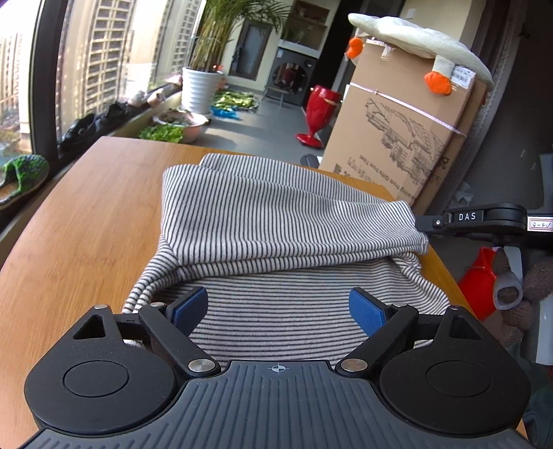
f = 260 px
### Find a plush toy and give the pixel. It may not be in the frame, in which case answer 'none'.
(421, 37)

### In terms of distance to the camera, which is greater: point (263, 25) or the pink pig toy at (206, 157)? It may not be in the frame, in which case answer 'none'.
none

